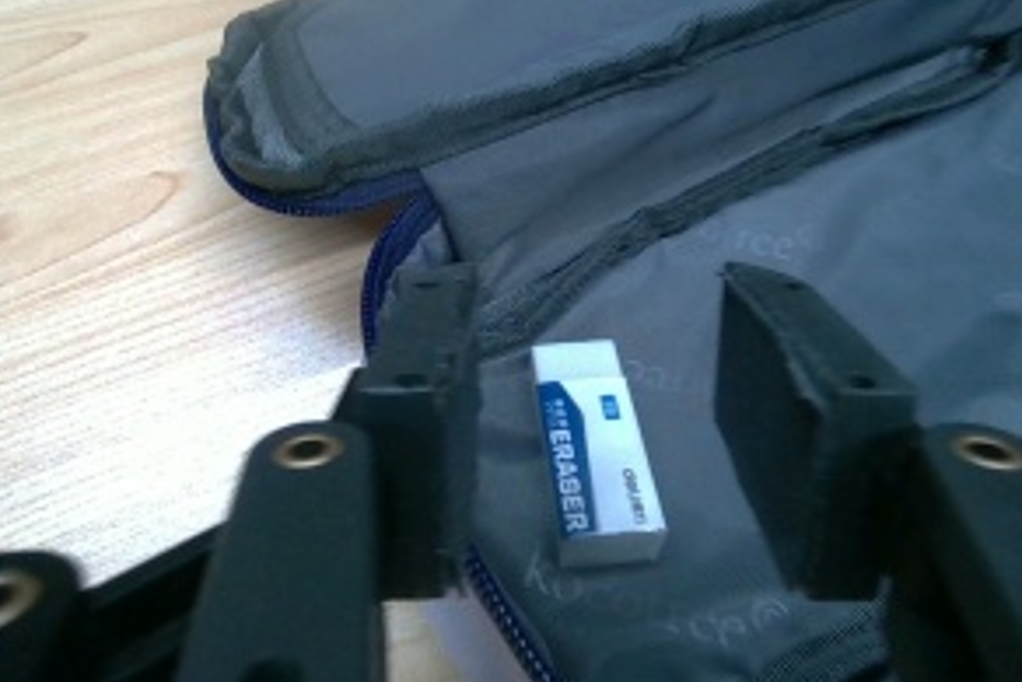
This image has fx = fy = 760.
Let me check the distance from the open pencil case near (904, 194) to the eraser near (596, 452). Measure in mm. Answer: Approximately 105 millimetres
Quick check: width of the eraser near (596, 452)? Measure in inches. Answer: Approximately 0.7 inches
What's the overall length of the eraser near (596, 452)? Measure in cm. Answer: Approximately 4.2 centimetres
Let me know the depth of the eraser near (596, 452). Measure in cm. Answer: Approximately 13.7 centimetres
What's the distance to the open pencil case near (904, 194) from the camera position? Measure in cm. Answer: Approximately 18.3 centimetres
